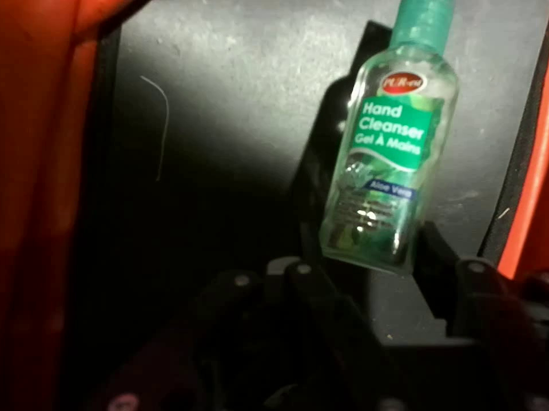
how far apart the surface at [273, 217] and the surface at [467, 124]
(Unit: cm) About 11 cm, straight-line.
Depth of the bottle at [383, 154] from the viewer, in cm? About 15 cm.
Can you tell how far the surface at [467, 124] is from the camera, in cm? Estimated at 22 cm.
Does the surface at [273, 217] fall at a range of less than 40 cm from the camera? Yep.
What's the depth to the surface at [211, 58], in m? That's 0.20 m.
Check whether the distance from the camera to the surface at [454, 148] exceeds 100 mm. Yep.
